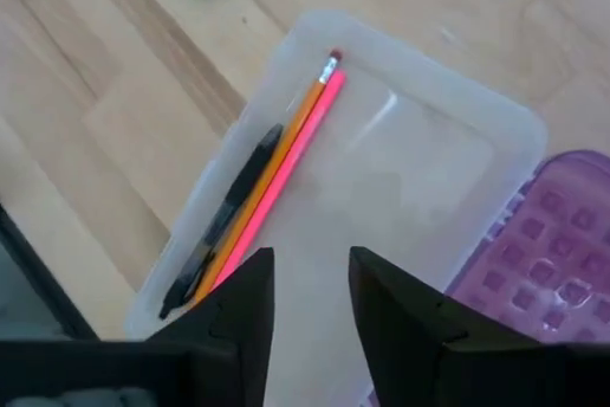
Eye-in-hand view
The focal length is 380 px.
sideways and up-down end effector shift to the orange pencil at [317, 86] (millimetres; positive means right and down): [+14, -38]
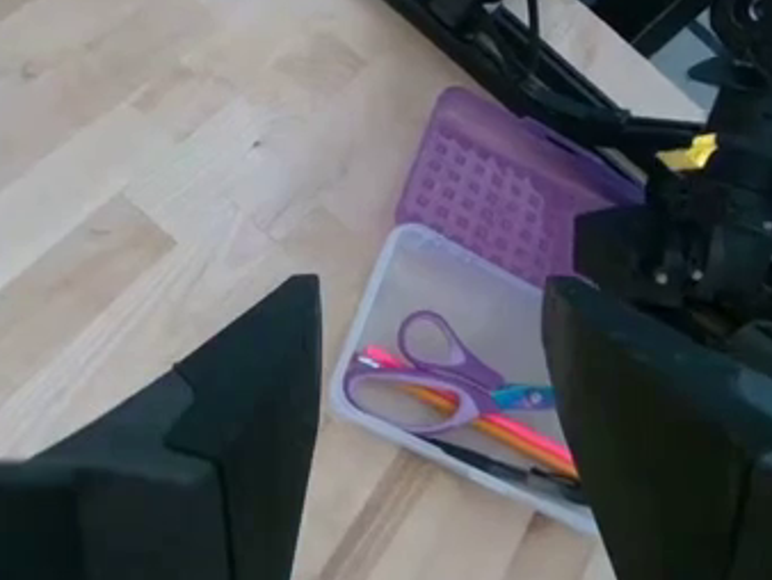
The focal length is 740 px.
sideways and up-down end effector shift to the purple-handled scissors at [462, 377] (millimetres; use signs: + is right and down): [+49, +229]
